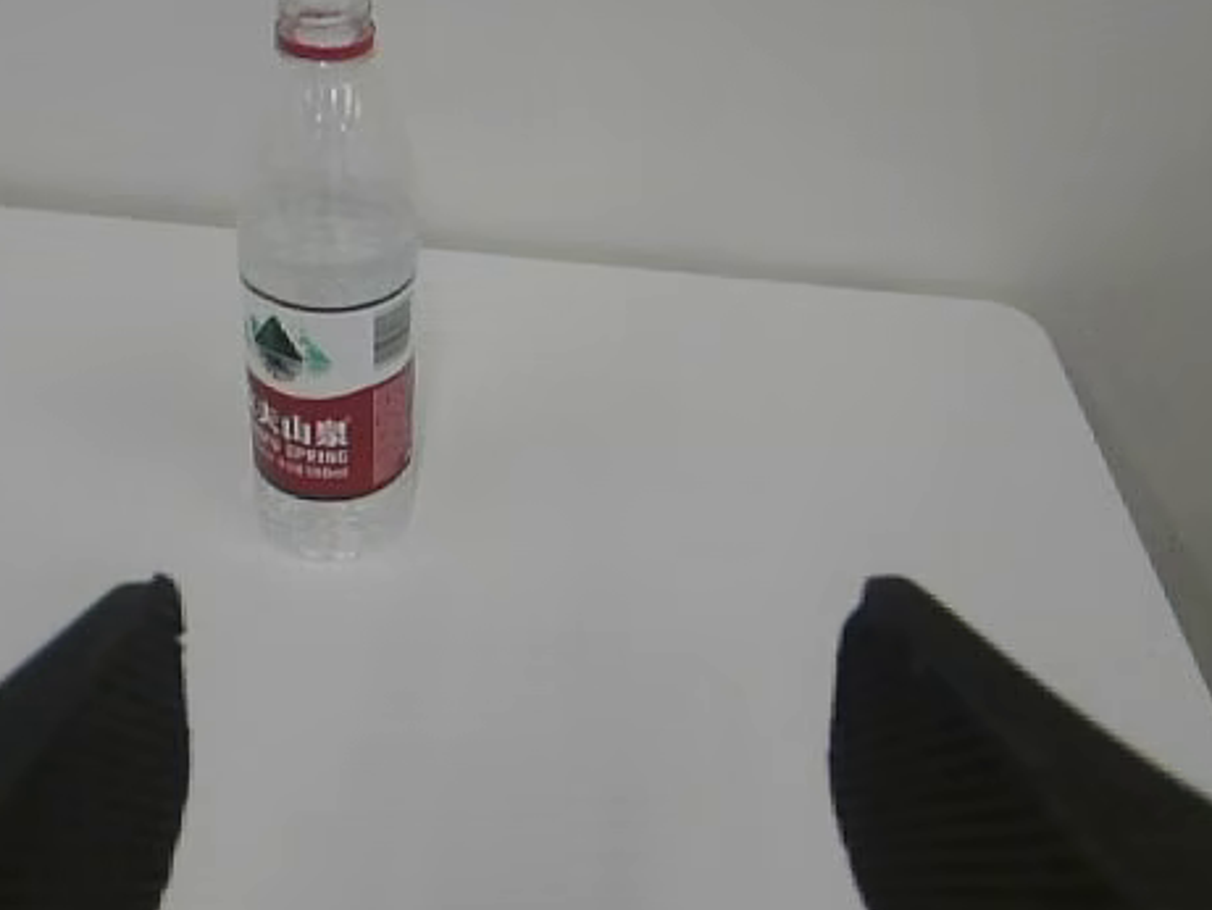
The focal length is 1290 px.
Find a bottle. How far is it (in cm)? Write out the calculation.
Position in the image: (327, 227)
Edges: (240, 269), (416, 269)
Apparent size = 416 − 240 = 176 px
Real size ≈ 6.1 cm
Distance = focal length × real size / apparent size = 1290 × 6.1 / 176 = 44.7 cm
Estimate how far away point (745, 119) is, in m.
0.664
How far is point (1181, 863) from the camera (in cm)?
7.5
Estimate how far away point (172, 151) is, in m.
0.704
